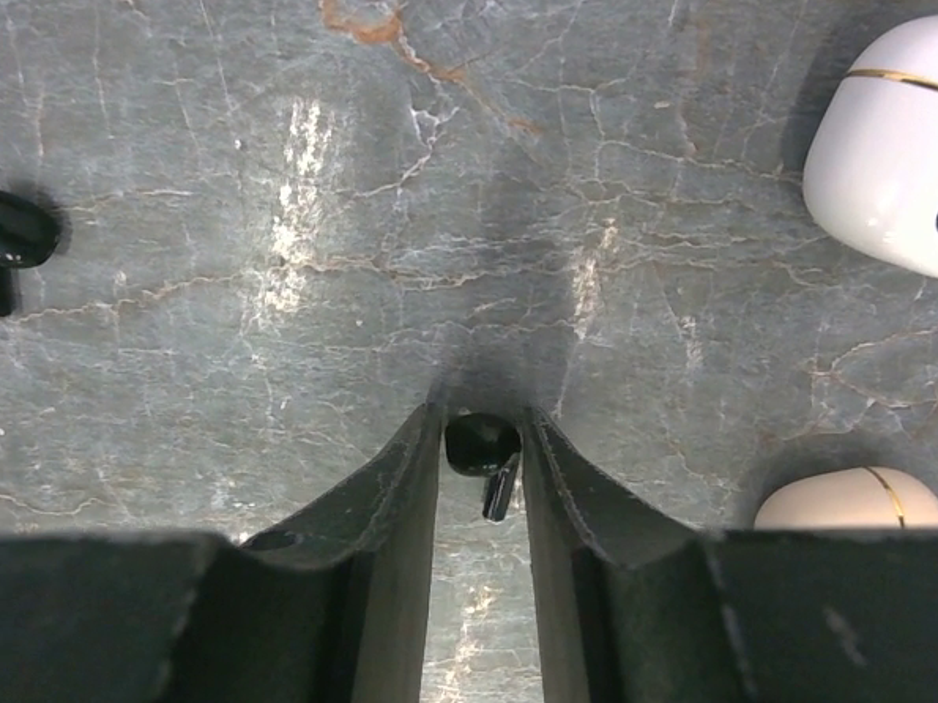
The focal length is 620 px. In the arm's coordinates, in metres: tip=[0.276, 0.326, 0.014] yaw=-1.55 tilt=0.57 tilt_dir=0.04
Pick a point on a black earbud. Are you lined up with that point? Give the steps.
Black earbud: pixel (24, 232)
Spot straight below the gripper: (481, 421)
Offset right in the picture ≈ -0.097 m
Offset up in the picture ≈ 0.048 m
Picture right, in the arm's axes = (cos(yaw), sin(yaw)) = (cos(-1.55), sin(-1.55)) = (0.021, -1.000)
Picture up, in the arm's axes = (-sin(yaw), cos(yaw)) = (1.000, 0.021)
Move = offset right × picture right + offset up × picture up = -0.097 × (0.021, -1.000) + 0.048 × (1.000, 0.021) = (0.046, 0.098) m
Target = tip + move = (0.276, 0.326) + (0.046, 0.098) = (0.322, 0.424) m
Distance to move = √(0.046² + 0.098²) = 0.108 m
Lined up (within 0.02 m)? 0.108 ≥ 0.02, so no
